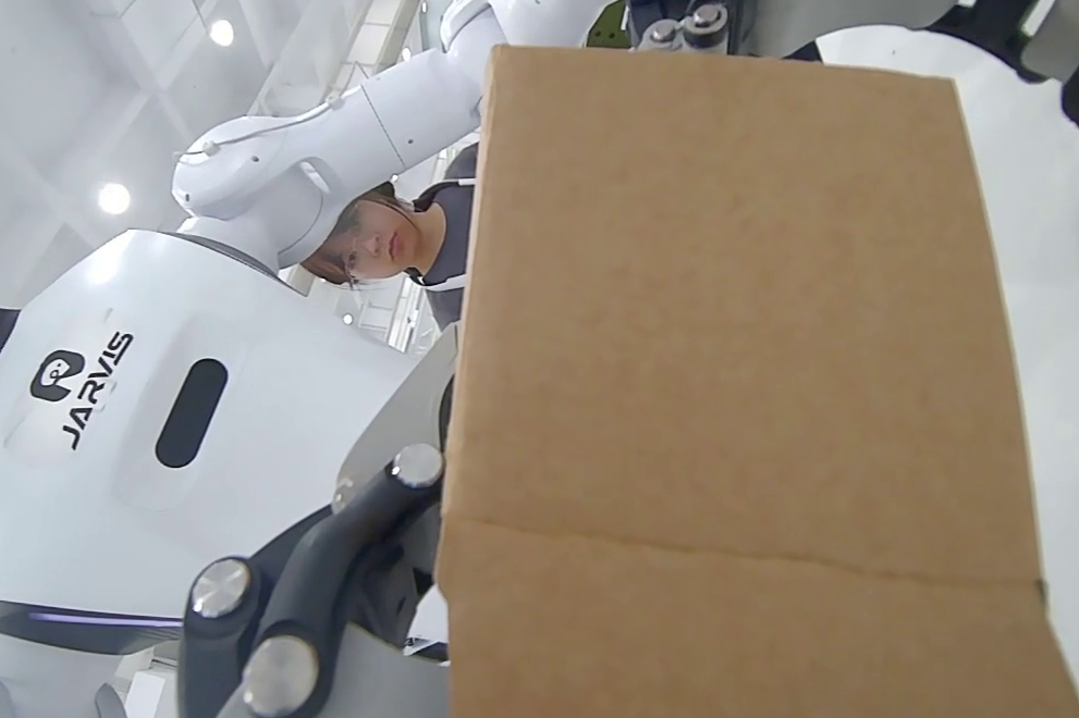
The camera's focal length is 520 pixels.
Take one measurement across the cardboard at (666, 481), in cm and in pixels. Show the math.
True span ≈ 6.6 cm
Edge pixels: (446, 481), (1028, 481)
Span in the image = 1028 − 446 = 582 px
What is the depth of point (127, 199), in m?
4.328
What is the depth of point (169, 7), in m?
4.354
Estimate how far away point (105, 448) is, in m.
0.286
